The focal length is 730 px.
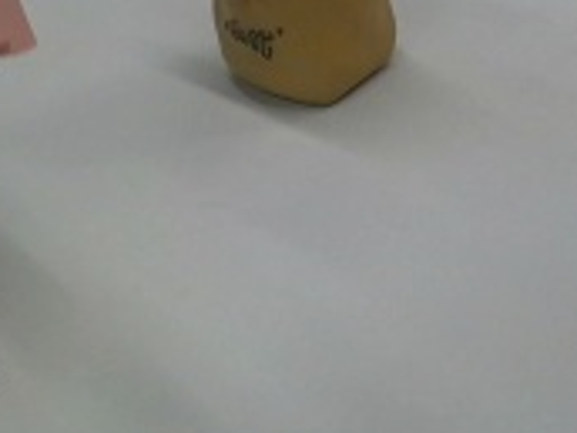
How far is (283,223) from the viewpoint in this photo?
0.273 meters

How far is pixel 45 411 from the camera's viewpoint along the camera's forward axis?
0.740 feet

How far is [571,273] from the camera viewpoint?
23.5cm

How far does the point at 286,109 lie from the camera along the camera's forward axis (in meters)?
0.330

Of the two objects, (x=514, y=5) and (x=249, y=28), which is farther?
(x=514, y=5)

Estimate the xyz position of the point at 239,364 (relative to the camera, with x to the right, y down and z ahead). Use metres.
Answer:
(-0.015, 0.046, 0.228)

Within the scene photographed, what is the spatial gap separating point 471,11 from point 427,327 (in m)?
0.204

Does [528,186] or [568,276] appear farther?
[528,186]

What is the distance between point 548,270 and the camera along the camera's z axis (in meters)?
0.238

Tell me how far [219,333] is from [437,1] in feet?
0.762

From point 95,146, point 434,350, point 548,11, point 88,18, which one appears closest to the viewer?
point 434,350

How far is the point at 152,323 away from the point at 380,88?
15.4 centimetres

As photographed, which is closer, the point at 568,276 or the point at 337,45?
the point at 568,276

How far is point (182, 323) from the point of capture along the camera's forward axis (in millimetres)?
244

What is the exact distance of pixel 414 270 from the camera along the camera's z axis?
9.72 inches

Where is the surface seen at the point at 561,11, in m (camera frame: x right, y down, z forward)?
(0.133, -0.100, 0.356)

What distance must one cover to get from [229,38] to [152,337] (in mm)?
151

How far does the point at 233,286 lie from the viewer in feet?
0.830

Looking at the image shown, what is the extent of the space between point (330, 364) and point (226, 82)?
0.580 feet

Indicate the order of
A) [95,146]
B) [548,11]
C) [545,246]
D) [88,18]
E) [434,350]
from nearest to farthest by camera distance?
[434,350]
[545,246]
[95,146]
[548,11]
[88,18]

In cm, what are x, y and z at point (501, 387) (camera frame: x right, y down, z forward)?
(6.0, 4.8, 20.9)

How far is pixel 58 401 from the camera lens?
228mm

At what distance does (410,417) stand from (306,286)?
0.060 m
